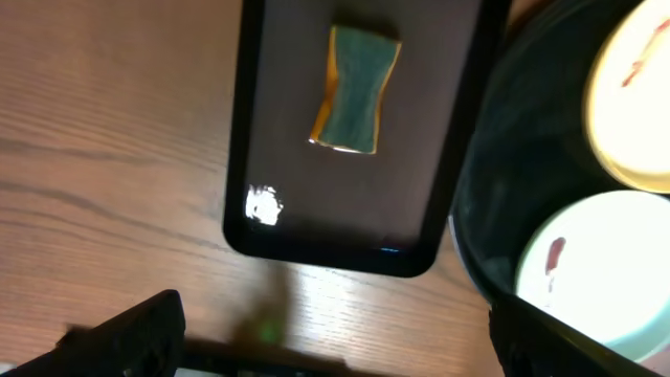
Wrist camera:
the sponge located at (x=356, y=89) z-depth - 0.26 m
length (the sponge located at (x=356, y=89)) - 0.09 m
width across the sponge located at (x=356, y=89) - 0.05 m
